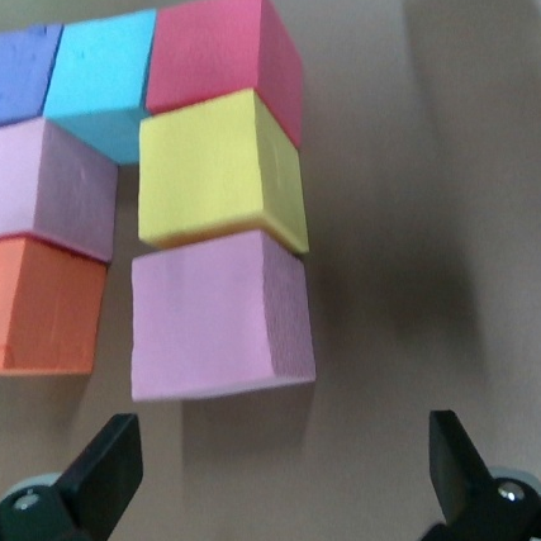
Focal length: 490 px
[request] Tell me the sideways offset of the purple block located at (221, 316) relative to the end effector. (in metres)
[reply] 0.027 metres left
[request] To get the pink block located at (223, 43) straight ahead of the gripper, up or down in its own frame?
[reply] up
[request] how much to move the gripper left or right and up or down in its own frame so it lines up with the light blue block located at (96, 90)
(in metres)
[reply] 0.102 metres left and 0.127 metres up
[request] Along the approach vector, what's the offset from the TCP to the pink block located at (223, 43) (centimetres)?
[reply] approximately 8.8 centimetres
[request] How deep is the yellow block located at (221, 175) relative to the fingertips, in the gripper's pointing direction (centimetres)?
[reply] approximately 5.5 centimetres
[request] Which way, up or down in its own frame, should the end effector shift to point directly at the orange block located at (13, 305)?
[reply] up
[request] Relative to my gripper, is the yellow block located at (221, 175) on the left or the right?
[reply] left
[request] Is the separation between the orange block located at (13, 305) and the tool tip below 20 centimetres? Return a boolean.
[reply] true
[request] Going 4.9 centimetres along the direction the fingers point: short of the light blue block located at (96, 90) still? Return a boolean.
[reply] true
